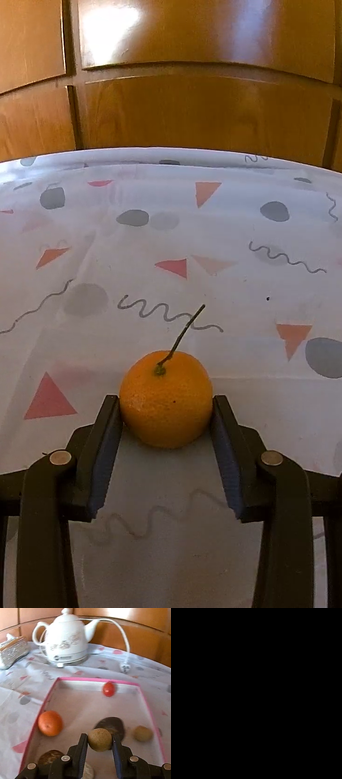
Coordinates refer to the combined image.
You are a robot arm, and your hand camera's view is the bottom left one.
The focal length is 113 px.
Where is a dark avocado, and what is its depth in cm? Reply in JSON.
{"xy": [113, 724], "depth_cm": 15.9}
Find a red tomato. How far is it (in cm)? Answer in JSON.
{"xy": [108, 689], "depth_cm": 22.9}
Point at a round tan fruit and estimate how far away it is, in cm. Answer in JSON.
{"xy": [99, 739], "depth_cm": 10.9}
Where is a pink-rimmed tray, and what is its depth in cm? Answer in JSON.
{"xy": [96, 679], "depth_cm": 24.2}
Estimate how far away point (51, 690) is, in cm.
20.9
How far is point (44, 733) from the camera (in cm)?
14.7
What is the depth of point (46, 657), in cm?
37.7
